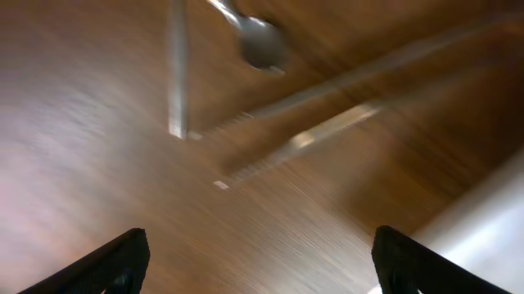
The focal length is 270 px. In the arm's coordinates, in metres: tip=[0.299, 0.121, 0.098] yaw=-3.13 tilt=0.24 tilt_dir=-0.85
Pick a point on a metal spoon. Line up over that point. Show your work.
Metal spoon: at (263, 44)
Spot straight below the gripper: (285, 153)
Gap right in the picture: about -0.017 m
Gap up in the picture: about 0.077 m
Picture right, in the arm's axes = (cos(yaw), sin(yaw)) = (cos(-3.13), sin(-3.13)) = (-1.000, -0.012)
Picture up, in the arm's axes = (-sin(yaw), cos(yaw)) = (0.012, -1.000)
Move = gap right * picture right + gap up * picture up = -0.017 * (-1.000, -0.012) + 0.077 * (0.012, -1.000) = (0.018, -0.077) m
New position = tip + move = (0.299, 0.121) + (0.018, -0.077) = (0.317, 0.044) m
Distance to move = sqrt(0.018^2 + (-0.077)^2) = 0.079 m
Lined up before the move (within 0.02 m)? 0.079 >= 0.02, so no
